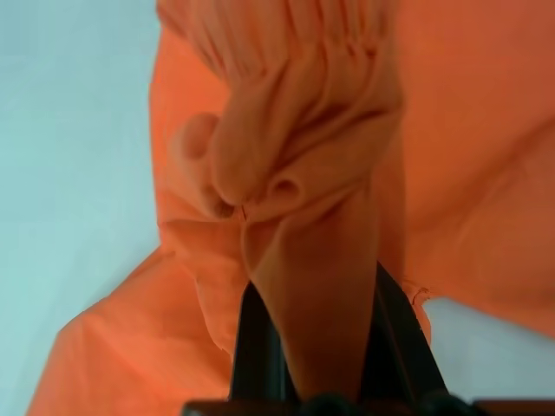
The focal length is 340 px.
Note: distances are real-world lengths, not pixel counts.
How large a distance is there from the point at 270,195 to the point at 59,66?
0.240m

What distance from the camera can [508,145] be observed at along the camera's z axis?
14.3 centimetres

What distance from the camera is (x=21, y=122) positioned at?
0.232m

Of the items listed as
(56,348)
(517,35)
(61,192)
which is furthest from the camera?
(61,192)

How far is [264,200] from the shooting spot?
67 millimetres

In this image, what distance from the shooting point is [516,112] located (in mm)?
138

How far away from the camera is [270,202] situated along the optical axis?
0.066 m

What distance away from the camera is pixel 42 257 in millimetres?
210

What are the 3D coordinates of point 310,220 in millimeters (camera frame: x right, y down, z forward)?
(6, 2, 64)

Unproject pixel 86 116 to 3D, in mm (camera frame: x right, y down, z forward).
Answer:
(-121, -59, 218)

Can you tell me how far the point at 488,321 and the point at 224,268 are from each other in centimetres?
16.7

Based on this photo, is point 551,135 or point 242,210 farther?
point 551,135

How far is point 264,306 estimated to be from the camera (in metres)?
0.066

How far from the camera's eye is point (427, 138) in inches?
5.68

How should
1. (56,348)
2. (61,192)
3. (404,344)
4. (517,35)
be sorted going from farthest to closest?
(61,192), (56,348), (517,35), (404,344)

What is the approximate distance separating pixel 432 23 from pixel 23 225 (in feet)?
0.826

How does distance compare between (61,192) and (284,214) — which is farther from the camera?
(61,192)

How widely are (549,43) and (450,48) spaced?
1.48 inches

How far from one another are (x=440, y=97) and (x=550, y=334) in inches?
5.40

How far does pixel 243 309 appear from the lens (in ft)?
0.219

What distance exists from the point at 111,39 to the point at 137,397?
0.217 metres

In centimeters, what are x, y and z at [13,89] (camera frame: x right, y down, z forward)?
(-18.4, -8.4, 23.9)
